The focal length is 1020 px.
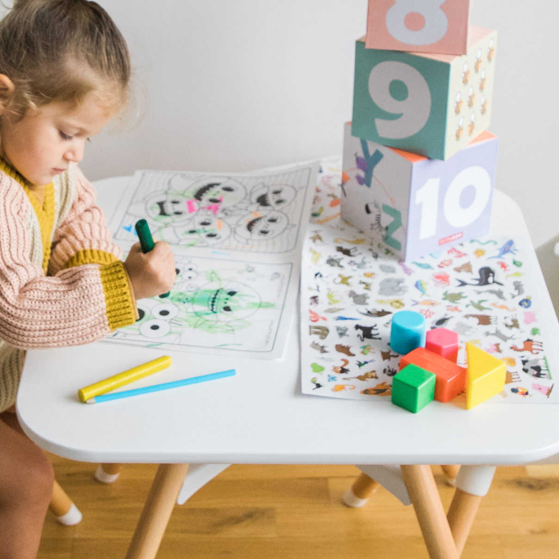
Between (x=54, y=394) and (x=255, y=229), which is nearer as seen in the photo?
(x=54, y=394)

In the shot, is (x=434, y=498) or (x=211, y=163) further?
(x=211, y=163)

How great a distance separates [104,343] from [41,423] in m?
0.15

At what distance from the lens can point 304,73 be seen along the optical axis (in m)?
1.64

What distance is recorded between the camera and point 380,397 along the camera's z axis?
109 cm

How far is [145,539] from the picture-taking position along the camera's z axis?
4.03ft

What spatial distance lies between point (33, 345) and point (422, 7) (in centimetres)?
61

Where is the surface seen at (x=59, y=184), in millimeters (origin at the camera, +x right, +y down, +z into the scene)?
(-282, -121, 1290)

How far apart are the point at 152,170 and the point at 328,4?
38 centimetres

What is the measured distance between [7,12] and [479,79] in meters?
0.67

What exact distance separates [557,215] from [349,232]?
0.58m

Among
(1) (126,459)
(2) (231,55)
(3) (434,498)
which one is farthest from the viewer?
(2) (231,55)

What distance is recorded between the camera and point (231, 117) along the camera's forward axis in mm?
1666

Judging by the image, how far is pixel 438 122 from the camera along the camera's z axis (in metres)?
1.26

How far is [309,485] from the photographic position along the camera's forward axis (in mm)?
1825

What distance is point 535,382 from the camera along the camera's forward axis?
3.65 ft

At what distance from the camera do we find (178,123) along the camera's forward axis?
1.66 metres

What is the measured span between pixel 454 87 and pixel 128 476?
95cm

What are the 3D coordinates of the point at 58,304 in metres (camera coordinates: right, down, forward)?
(-0.24, 0.03, 1.10)

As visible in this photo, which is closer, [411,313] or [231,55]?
[411,313]

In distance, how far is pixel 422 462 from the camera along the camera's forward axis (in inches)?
40.3

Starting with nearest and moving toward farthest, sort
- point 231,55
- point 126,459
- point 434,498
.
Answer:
point 126,459 → point 434,498 → point 231,55

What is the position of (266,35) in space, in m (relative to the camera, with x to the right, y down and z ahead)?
(-0.02, -0.39, 1.60)
